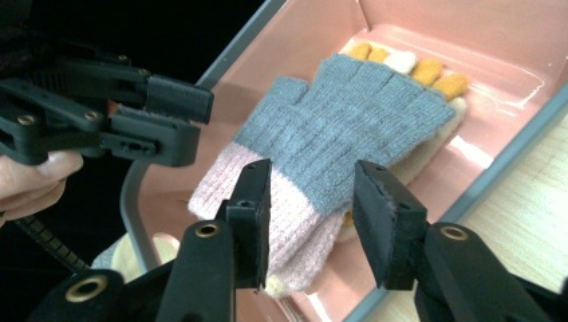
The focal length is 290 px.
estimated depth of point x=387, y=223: 7.6cm
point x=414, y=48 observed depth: 23.6cm
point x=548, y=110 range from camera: 10.2cm
